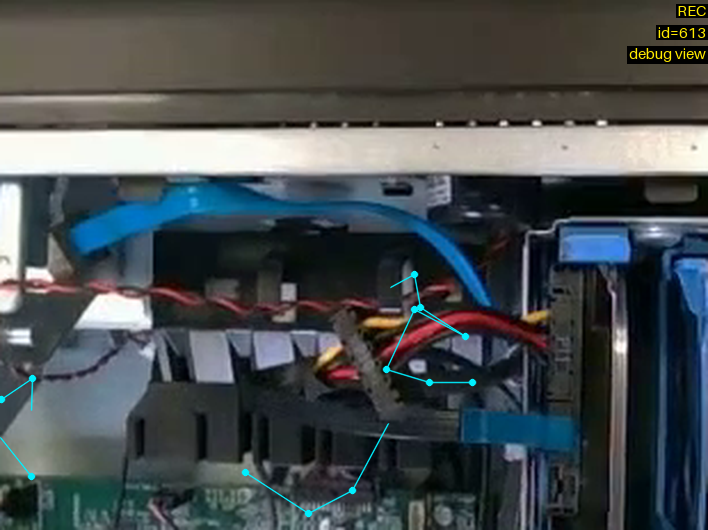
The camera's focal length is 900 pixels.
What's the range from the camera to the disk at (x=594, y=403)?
approximately 21.1 centimetres
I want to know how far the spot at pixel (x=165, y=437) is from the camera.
approximately 29.5 centimetres
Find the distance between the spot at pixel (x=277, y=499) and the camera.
approximately 36.3 centimetres
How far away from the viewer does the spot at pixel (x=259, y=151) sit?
approximately 21.4 centimetres
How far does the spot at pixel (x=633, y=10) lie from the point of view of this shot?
approximately 19.7 centimetres
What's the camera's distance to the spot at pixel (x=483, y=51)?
approximately 20.3 centimetres
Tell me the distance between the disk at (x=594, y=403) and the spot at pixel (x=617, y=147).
approximately 6.1 centimetres
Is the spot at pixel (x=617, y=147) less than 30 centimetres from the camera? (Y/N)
Y
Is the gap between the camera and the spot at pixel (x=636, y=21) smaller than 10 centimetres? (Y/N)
N
